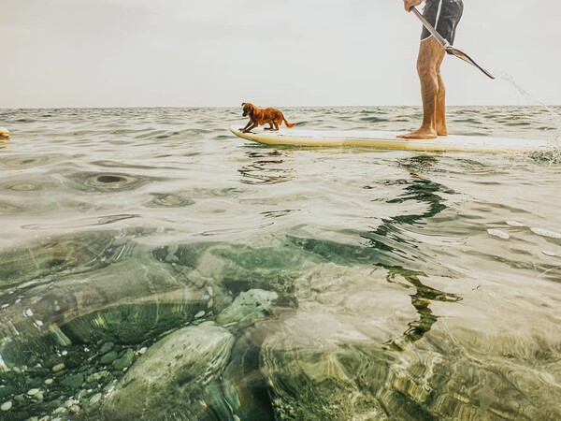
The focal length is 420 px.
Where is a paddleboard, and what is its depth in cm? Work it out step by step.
Location: (387, 139)
Opposite edges: (230, 128), (547, 145)
Span in the image = √((547 − 230)² + (145 − 128)²) = 317 px
True span ≈ 219.5 cm
Depth = focal length × true span ÷ span in the image = 420 × 219.5 ÷ 317 = 290.8 cm
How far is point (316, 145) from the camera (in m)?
2.987
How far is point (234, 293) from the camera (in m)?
1.085
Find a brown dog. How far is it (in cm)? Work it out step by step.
Location: (263, 118)
Opposite edges: (242, 114), (294, 124)
Span in the image = √((294 − 242)² + (124 − 114)²) = 53 px
True span ≈ 42.8 cm
Depth = focal length × true span ÷ span in the image = 420 × 42.8 ÷ 53 = 339.2 cm
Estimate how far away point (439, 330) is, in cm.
97.7
